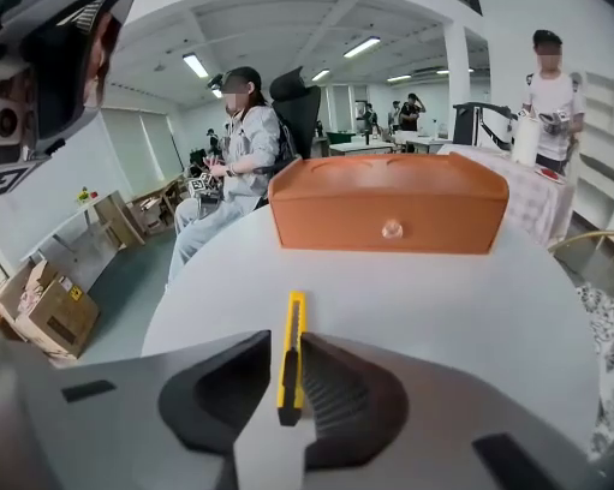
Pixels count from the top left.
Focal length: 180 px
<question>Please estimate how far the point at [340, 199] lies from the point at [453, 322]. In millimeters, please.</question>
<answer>around 145 millimeters</answer>
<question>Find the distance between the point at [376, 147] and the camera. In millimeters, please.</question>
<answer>around 1866 millimeters</answer>
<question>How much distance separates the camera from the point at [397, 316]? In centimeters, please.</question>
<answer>around 13.6 centimeters</answer>
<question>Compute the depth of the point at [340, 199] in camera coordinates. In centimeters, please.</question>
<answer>around 16.8 centimeters</answer>
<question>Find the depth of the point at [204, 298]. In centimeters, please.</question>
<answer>around 17.4 centimeters</answer>
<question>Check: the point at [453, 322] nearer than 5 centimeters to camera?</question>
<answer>no</answer>
